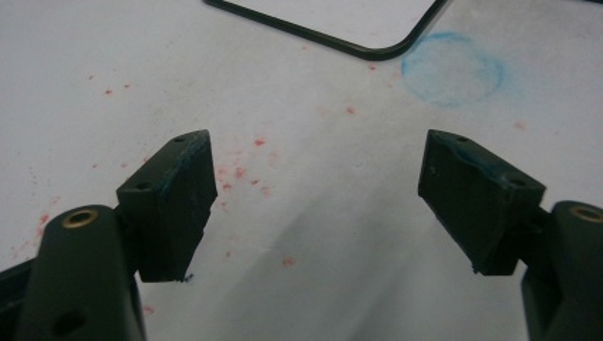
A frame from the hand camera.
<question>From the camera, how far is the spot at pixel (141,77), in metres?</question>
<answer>0.186 m</answer>
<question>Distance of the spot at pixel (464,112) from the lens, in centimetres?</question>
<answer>13.4 cm</answer>
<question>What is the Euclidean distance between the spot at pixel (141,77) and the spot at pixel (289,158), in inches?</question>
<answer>4.5 in</answer>
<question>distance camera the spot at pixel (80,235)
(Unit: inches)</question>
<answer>2.6 in</answer>
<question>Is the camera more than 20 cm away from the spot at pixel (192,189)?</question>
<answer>no</answer>
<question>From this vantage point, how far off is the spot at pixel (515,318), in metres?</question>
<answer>0.095 m</answer>
